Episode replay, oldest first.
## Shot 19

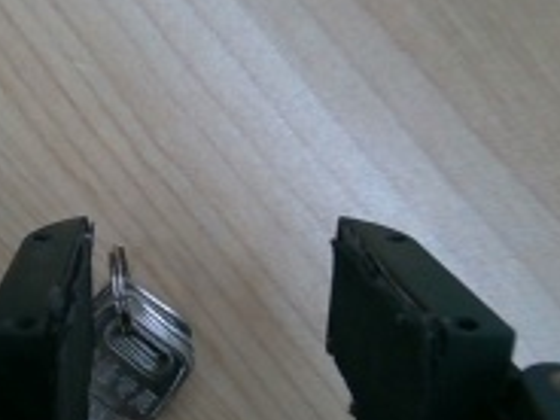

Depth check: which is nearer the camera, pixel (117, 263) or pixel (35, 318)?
pixel (35, 318)
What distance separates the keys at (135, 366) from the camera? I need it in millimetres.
141 mm
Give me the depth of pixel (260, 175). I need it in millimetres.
151 mm
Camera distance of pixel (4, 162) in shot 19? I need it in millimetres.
144 mm
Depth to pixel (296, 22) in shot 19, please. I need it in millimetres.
154 mm
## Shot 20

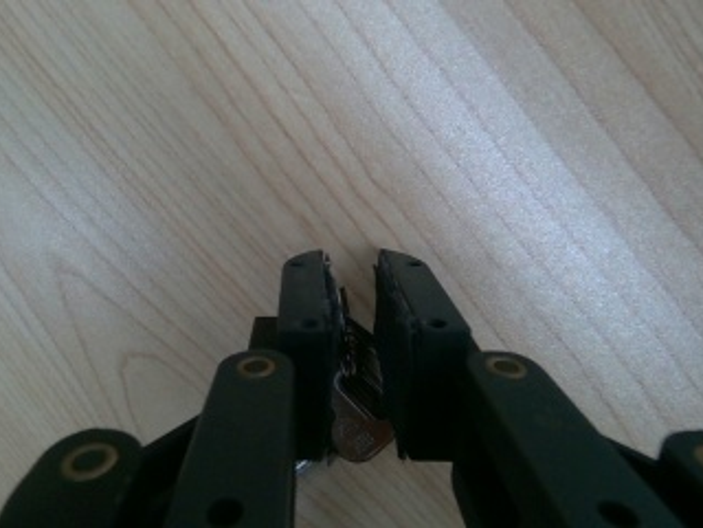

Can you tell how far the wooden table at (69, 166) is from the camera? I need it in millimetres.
113 mm
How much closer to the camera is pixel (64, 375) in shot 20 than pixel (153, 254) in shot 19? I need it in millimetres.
28 mm
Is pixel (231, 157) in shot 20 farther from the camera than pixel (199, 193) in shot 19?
nope
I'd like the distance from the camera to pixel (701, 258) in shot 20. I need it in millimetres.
110 mm
